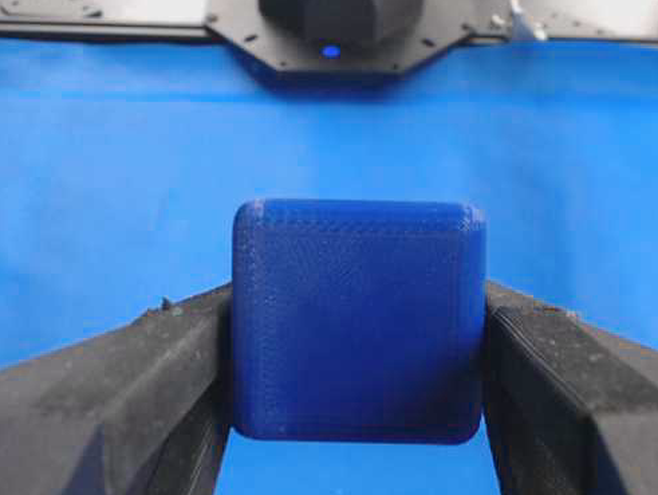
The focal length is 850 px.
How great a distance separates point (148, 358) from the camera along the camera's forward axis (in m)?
0.12

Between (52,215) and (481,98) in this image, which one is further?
(481,98)

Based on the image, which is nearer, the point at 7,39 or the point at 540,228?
the point at 540,228

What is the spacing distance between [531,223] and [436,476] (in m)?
0.18

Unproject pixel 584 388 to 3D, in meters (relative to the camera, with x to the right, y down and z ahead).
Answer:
(0.030, 0.017, 0.100)

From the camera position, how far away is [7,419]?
9.4 cm

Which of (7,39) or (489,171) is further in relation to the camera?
(7,39)

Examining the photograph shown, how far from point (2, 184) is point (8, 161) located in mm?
21

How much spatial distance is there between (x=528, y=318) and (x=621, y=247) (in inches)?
15.25

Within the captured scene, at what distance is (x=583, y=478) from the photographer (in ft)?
0.34

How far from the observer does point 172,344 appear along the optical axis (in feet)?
0.40

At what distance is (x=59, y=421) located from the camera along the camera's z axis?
9.3cm

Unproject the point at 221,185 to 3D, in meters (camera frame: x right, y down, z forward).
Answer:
(-0.065, -0.037, 0.520)

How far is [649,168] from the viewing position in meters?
0.54

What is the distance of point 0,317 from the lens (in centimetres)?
45.0

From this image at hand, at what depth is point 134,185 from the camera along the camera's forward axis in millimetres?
519

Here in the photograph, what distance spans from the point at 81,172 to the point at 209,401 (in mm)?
411

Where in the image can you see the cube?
[358, 321]
